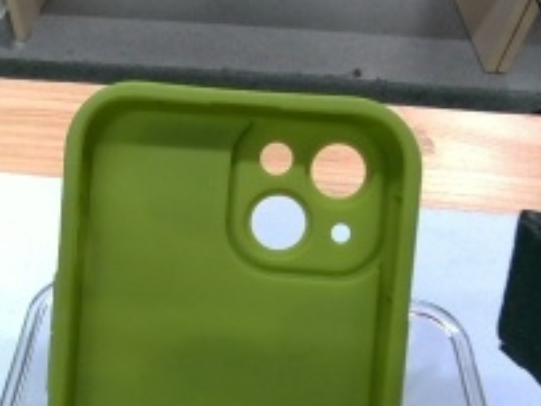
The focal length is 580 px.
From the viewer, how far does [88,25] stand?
4.779 feet

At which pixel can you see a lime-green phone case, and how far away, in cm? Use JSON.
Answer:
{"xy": [226, 346], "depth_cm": 13.0}

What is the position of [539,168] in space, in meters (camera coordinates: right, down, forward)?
(0.139, -0.018, 0.320)

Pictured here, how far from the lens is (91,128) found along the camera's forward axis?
0.397ft

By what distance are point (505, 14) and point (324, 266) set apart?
144.3cm

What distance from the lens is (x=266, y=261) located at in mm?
132

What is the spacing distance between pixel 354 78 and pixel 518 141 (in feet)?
3.605

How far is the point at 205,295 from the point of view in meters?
0.130

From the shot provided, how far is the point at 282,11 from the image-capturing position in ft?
5.169

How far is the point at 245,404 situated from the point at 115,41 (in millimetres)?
1421

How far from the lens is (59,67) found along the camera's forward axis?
133.2cm

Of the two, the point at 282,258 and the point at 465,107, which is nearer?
the point at 282,258

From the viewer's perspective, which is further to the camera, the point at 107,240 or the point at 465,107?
the point at 465,107

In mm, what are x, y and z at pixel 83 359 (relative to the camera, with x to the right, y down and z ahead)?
(-42, 35, 126)

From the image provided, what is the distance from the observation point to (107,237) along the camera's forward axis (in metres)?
0.126

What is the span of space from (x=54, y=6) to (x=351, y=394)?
161.2cm

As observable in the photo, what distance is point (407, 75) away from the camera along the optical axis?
4.664 ft

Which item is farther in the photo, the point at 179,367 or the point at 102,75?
the point at 102,75
